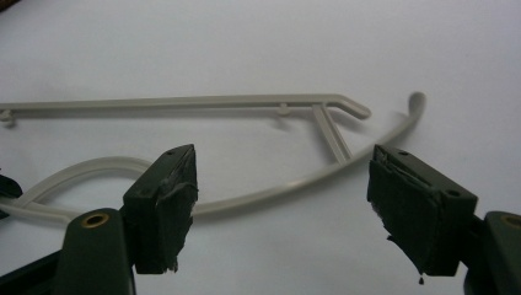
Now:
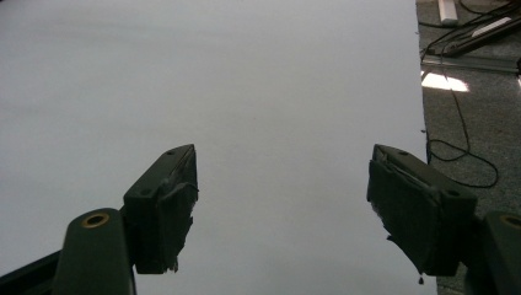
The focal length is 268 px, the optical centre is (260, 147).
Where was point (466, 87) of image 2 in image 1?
out of view
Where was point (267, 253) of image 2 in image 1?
[346, 264]
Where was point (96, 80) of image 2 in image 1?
[170, 54]
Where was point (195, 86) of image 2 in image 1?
[272, 72]
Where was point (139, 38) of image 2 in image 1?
[214, 14]
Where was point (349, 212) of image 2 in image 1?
hidden
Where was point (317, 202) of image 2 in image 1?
hidden
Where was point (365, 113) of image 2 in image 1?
[461, 126]
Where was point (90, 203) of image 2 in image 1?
hidden
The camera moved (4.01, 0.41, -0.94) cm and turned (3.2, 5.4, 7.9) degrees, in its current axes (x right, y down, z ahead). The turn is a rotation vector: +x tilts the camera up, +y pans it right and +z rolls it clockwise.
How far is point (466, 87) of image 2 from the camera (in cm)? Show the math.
Same point in image 1: out of view, so can't triangulate
Estimated depth ≈ 107.5 cm
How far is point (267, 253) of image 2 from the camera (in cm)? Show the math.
Same point in image 1: (346, 264)
Lens distortion: small
With the camera's turn undone = (346, 264) rotated by (-3.2, -5.4, -7.9) degrees = (337, 267)
Disparity in x = 337 − 267 = 70 px
Pixels from centre = 337 − 260 = 77 px
Depth = (focal length × move right − pixels from centre × move ahead) / disparity = (268 × 4.01 − 77 × (-0.94)) / 70 = (1074.68 − (-72.38)) / 70 = 1147.06 / 70 = 16.4 cm
